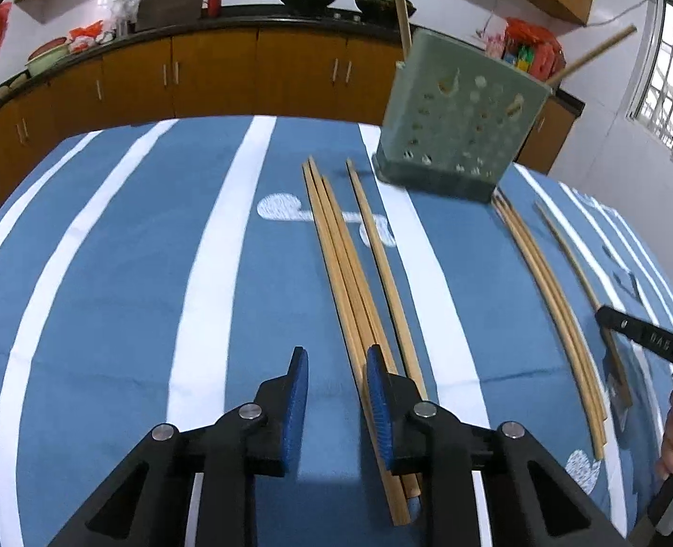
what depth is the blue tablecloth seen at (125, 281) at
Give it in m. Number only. 0.146
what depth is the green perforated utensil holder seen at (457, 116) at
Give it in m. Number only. 0.205
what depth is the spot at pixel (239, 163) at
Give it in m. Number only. 0.245
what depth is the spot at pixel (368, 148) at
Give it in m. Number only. 0.304
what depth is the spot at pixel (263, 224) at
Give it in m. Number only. 0.196
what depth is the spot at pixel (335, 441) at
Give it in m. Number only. 0.114
